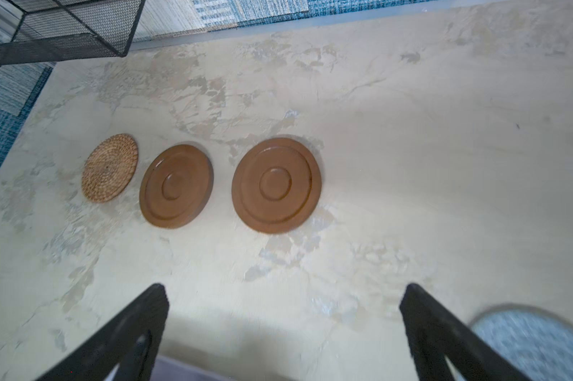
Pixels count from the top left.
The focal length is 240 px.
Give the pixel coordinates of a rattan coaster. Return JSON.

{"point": [109, 167]}

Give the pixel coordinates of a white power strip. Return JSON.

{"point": null}

